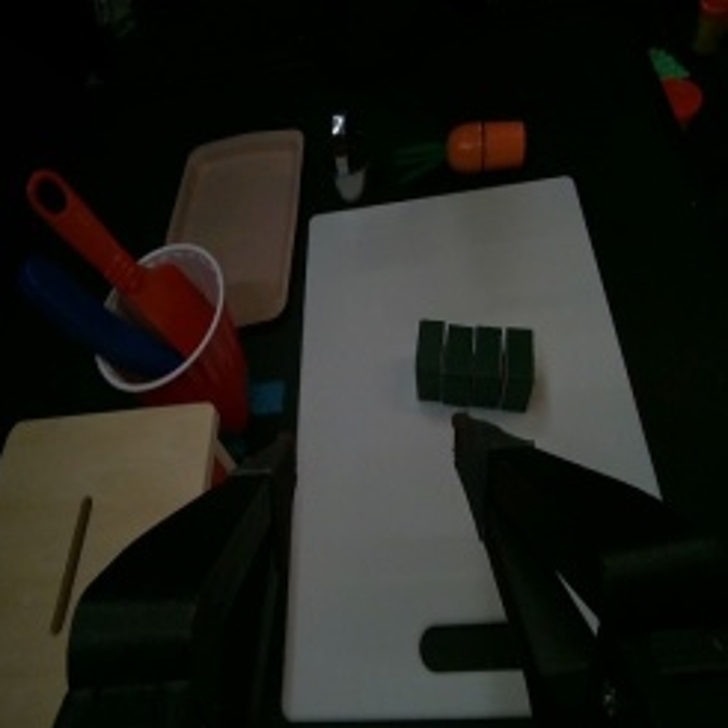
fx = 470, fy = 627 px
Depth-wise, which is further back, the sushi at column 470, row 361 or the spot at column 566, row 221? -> spot at column 566, row 221
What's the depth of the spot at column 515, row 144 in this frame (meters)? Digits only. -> 0.475
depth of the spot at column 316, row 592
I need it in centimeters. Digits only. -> 34.5
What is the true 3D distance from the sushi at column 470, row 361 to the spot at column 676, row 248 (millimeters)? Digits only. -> 223
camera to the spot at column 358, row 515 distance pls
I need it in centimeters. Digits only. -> 36.4
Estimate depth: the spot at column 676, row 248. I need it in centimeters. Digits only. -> 41.8
